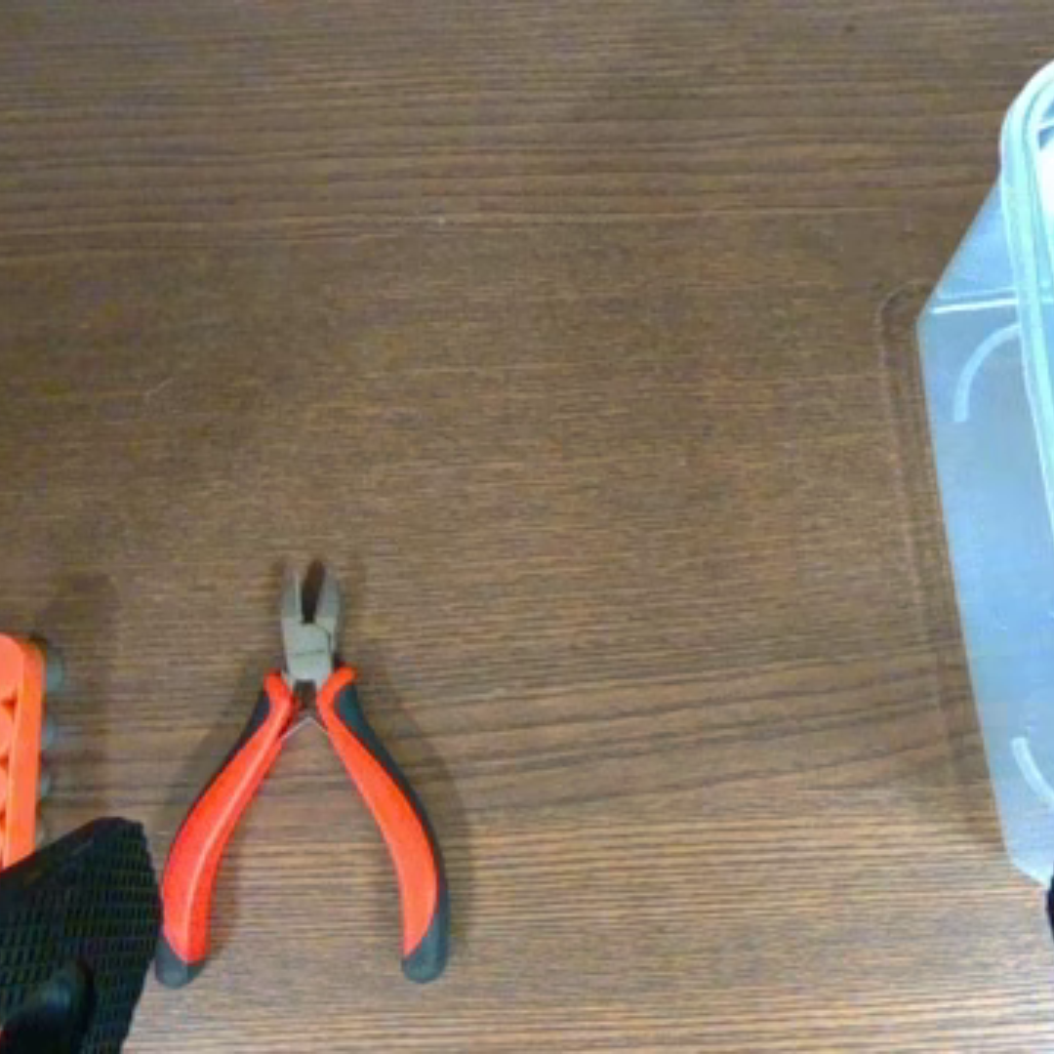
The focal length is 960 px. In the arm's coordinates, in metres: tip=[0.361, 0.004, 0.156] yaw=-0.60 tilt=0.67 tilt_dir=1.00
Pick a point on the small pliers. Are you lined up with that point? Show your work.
Small pliers: at (320, 683)
Where the gripper would land if lowered vertically: (624, 784)
Error right in the picture: about -0.082 m
Error up in the picture: about 0.026 m
Picture right, in the arm's axes = (cos(yaw), sin(yaw)) = (cos(-0.60), sin(-0.60)) = (0.825, -0.565)
Picture up, in the arm's axes = (-sin(yaw), cos(yaw)) = (0.565, 0.825)
Move = error right * picture right + error up * picture up = -0.082 * (0.825, -0.565) + 0.026 * (0.565, 0.825) = (-0.053, 0.068) m
Target = tip + move = (0.361, 0.004) + (-0.053, 0.068) = (0.308, 0.072) m
Distance to move = sqrt((-0.053)^2 + 0.068^2) = 0.086 m
Lined up (within 0.02 m)? 0.086 >= 0.02, so no
